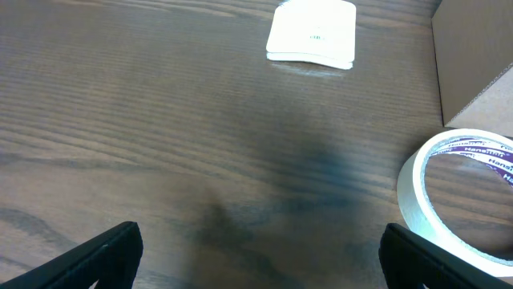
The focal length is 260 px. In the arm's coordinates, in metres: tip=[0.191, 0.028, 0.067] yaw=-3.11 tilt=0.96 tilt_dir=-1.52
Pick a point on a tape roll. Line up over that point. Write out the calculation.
Tape roll: at (485, 147)
Where the gripper would land: (260, 258)
Error right in the image ≈ 0.155 m
Error up in the image ≈ 0.069 m
Image right, in the arm's axes = (cos(yaw), sin(yaw)) = (cos(-3.11), sin(-3.11)) = (-1.000, -0.032)
Image up, in the arm's axes = (-sin(yaw), cos(yaw)) = (0.032, -1.000)
Move = error right · image right + error up · image up = 0.155 · (-1.000, -0.032) + 0.069 · (0.032, -1.000) = (-0.153, -0.074) m
Target = tip + move = (0.191, 0.028) + (-0.153, -0.074) = (0.038, -0.046) m
Distance to move = √((-0.153)² + (-0.074)²) = 0.170 m
Lined up before moving (within 0.02 m)? 0.170 ≥ 0.02, so no
